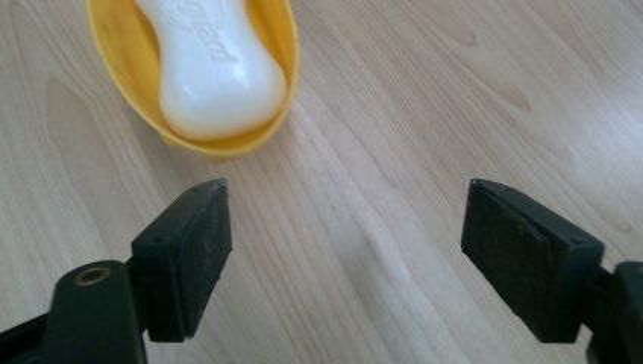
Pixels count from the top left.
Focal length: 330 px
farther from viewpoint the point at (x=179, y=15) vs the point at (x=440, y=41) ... The point at (x=440, y=41).
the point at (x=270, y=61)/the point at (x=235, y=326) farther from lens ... The point at (x=235, y=326).
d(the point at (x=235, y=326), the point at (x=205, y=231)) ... 9.1 cm.
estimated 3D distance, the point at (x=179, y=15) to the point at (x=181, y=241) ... 10.0 cm.
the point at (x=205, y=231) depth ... 8.2 cm.
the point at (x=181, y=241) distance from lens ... 6.8 cm.
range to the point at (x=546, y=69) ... 19.7 cm.
